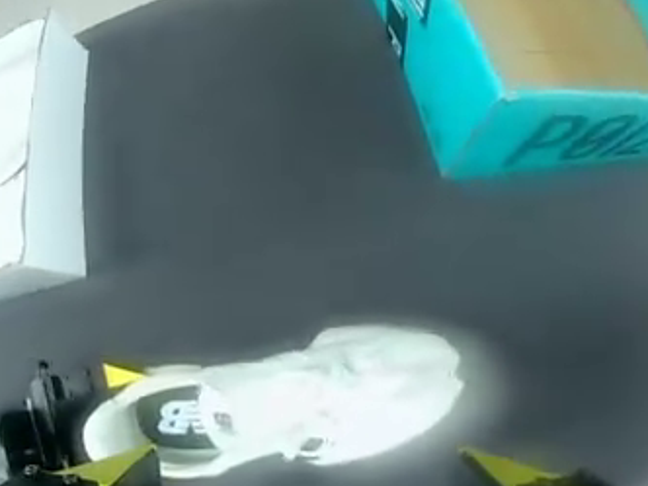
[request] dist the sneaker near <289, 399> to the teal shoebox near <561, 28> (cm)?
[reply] roughly 51.2 cm
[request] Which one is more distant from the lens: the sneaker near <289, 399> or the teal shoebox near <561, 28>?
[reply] The teal shoebox, it's more distant.
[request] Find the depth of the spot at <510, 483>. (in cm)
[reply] The camera is 7.6 cm from the spot at <510, 483>.
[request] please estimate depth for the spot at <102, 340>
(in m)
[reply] Its depth is about 0.357 m.
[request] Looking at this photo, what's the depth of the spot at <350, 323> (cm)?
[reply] I'd say 35.3 cm.
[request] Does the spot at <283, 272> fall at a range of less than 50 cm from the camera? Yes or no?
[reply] yes
